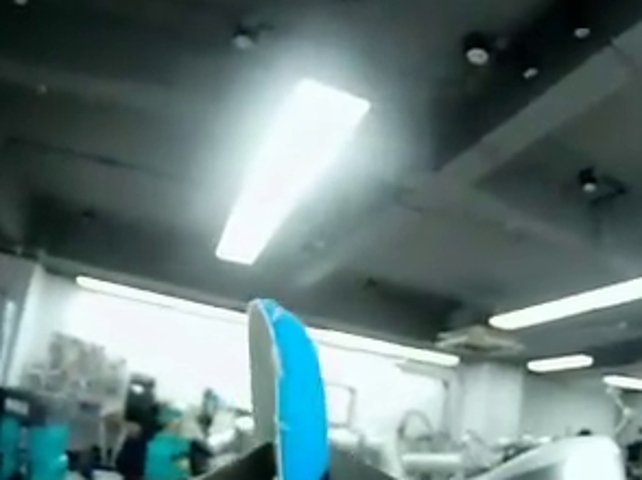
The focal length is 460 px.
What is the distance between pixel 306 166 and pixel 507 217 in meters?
1.526

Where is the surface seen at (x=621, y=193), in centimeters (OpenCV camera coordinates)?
(209.8, -37.6, 273.2)

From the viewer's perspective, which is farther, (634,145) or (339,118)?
(634,145)

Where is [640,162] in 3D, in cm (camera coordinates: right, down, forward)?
(201.8, -53.8, 238.5)

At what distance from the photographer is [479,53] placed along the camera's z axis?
201.4 cm

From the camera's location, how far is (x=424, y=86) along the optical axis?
7.656 ft

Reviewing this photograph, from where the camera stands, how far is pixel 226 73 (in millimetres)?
2456

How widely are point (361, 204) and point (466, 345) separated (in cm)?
281.9

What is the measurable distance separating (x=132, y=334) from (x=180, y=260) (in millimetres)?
1008

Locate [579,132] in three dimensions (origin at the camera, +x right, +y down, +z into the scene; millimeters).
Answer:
(1496, -654, 2331)

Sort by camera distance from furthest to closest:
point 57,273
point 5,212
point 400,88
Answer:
point 57,273
point 5,212
point 400,88

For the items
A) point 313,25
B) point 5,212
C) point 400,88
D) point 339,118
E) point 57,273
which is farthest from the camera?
point 57,273

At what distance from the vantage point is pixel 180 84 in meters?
2.563

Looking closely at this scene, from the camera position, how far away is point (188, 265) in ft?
15.896

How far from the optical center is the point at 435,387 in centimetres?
521.2

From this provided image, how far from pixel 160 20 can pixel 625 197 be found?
3.142m

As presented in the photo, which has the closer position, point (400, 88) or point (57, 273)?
point (400, 88)

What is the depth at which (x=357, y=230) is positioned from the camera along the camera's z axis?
3.425m

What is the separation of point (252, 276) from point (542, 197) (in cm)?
308.5

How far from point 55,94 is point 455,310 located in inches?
179.21

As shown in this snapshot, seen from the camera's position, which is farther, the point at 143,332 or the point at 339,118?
the point at 143,332

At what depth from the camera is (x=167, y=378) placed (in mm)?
4666

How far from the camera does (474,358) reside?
5412mm
